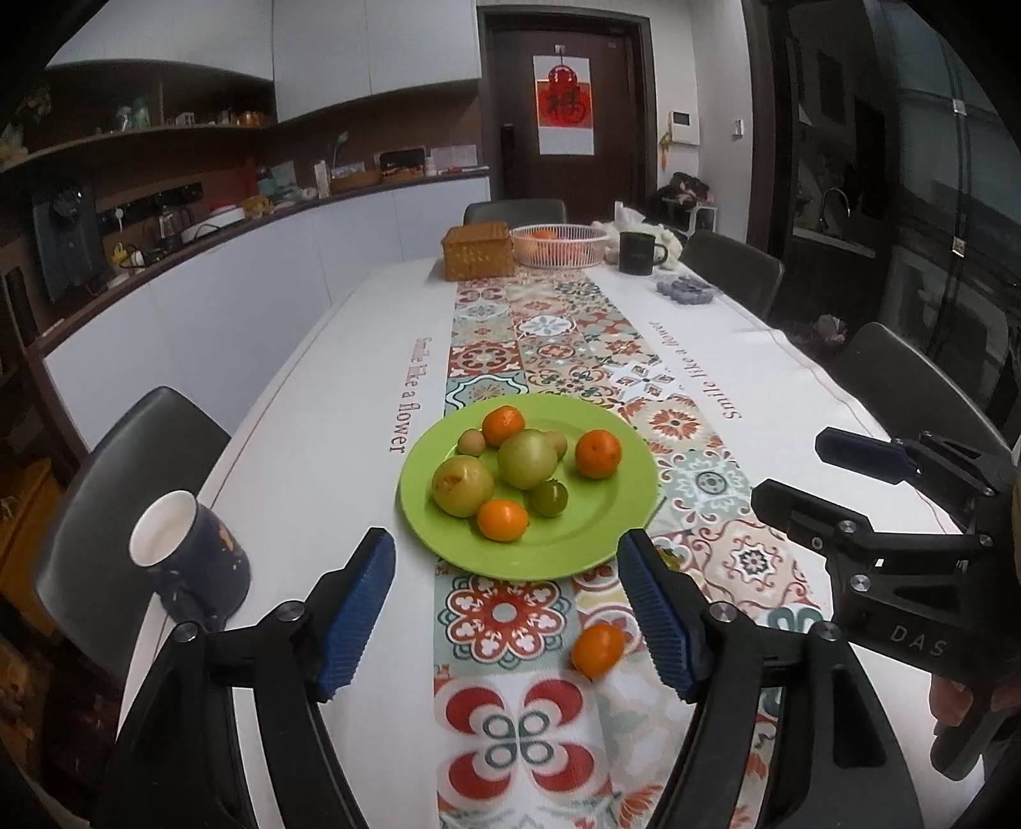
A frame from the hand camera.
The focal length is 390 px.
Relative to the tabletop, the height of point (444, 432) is 2.0 cm.
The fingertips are 14.6 cm off the tabletop.
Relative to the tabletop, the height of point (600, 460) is 3.2 cm.
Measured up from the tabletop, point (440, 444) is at 1.8 cm.
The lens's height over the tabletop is 25.4 cm.
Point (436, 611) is 0.0 cm above the tabletop.
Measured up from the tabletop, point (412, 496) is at 2.0 cm.
